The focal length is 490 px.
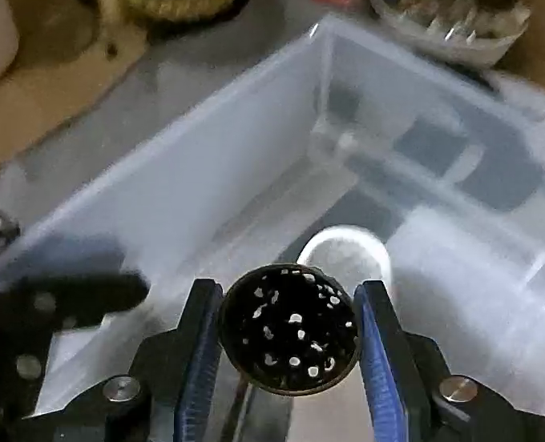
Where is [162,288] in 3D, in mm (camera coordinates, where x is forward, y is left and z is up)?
(218, 49, -31)

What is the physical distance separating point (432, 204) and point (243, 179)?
9.3cm

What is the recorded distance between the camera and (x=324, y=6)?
11.66 inches

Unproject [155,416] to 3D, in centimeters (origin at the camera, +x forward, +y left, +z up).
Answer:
(7.7, 2.0, -3.3)

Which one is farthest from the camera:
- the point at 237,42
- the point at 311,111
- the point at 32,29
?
the point at 32,29

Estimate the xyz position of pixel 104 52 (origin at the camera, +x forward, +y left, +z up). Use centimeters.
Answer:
(34.5, 12.8, 12.6)

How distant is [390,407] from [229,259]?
0.494ft

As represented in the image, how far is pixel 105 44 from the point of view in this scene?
0.35 meters

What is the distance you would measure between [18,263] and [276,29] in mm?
230

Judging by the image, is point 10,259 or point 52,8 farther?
point 52,8

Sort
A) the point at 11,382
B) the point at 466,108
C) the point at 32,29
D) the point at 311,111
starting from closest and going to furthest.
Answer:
1. the point at 11,382
2. the point at 466,108
3. the point at 311,111
4. the point at 32,29

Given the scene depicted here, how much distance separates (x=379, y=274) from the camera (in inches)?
7.04

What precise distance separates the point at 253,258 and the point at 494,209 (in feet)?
0.37

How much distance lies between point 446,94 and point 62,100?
253mm

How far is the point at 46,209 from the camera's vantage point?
0.805 feet

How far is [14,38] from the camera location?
32.9cm

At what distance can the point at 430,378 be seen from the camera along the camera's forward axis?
0.278 ft

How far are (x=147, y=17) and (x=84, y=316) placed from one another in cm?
21.4

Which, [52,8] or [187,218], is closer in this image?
[187,218]

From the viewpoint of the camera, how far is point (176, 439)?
0.07 metres

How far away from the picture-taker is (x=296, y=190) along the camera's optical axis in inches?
9.82

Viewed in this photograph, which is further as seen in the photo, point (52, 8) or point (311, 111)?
point (52, 8)

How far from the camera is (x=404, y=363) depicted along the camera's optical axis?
0.09 metres
